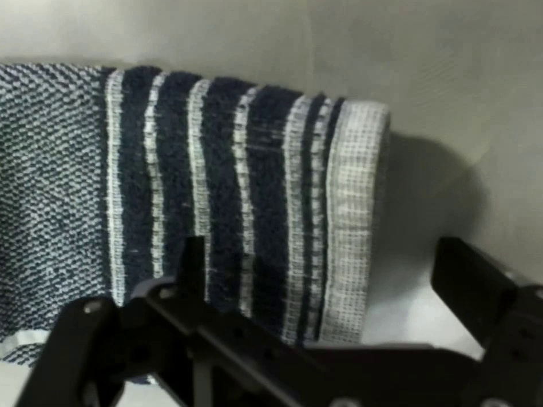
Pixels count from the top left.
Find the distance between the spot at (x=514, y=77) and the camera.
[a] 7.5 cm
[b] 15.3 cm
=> b
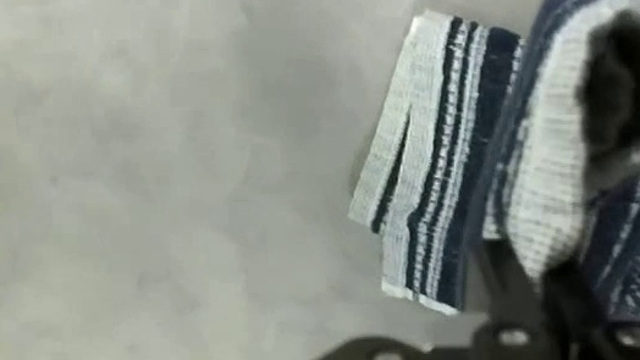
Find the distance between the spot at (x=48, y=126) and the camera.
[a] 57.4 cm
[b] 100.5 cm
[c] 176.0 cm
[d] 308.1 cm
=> a
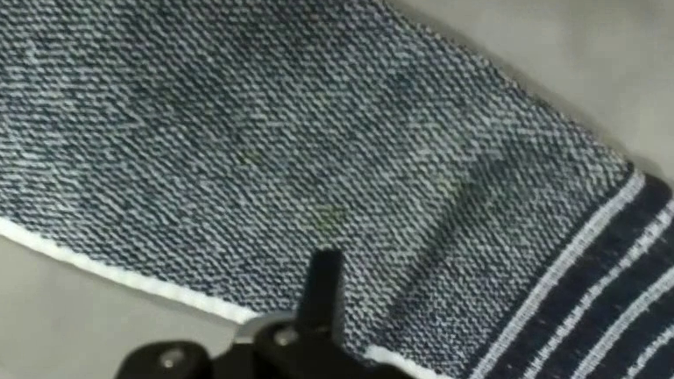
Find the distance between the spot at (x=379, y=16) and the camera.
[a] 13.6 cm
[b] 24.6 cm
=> b
